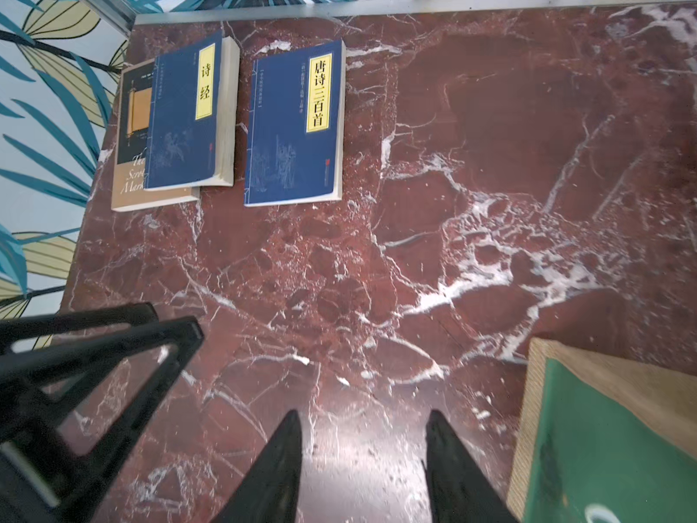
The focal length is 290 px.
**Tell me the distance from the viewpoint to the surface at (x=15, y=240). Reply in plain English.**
Around 465mm.

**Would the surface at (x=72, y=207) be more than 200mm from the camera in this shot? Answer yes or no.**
Yes

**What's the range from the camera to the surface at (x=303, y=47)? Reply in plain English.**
Looks like 388mm.

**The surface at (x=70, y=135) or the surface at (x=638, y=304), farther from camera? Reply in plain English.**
The surface at (x=70, y=135) is further.

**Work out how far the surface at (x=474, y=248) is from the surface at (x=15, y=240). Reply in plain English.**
It's about 656mm.

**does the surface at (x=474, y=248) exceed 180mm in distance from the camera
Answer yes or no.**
Yes

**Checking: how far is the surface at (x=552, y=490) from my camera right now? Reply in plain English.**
About 212mm from the camera.

